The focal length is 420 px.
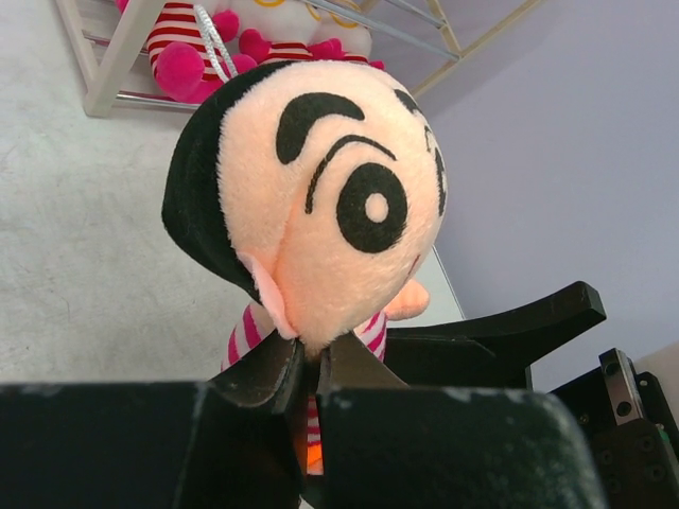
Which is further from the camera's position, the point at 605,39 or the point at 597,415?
the point at 605,39

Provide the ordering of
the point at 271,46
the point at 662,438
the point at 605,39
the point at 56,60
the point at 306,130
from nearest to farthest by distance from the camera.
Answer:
the point at 306,130
the point at 662,438
the point at 56,60
the point at 271,46
the point at 605,39

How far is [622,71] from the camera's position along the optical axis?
0.574 metres

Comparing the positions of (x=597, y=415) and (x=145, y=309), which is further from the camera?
(x=145, y=309)

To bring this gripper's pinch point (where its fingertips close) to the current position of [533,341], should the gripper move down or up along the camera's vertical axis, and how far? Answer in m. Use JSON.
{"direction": "down", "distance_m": 0.021}

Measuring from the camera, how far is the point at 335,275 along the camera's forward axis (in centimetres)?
10.6

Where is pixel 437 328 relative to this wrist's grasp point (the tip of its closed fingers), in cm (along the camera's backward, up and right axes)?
(-6.2, -1.8, 5.6)

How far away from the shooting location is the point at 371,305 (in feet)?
0.364

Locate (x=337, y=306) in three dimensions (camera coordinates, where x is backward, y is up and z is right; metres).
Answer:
(-0.107, -0.012, 0.000)

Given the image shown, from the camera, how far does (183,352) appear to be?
36.8 centimetres

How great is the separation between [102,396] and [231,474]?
1.7 centimetres

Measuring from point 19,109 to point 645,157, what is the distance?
73.2cm

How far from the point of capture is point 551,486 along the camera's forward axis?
0.093ft

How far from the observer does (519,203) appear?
693mm

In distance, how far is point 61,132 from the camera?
363 mm

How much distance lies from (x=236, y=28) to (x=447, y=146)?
0.438 metres

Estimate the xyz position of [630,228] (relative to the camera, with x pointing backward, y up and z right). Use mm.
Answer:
(-599, 45, 426)

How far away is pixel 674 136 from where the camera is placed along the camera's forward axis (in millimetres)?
550

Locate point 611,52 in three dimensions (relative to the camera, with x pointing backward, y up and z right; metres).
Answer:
(-0.578, 0.290, 0.385)

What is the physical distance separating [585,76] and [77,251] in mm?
684

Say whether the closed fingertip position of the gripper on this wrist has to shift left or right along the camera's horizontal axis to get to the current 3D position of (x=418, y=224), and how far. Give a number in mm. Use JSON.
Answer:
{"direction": "right", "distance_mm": 26}

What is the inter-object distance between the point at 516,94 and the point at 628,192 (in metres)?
0.226

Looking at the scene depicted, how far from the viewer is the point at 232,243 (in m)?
0.110

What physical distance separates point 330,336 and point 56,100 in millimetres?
399

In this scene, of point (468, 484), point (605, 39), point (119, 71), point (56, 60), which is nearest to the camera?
point (468, 484)

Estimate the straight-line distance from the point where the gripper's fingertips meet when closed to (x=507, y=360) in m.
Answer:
0.106
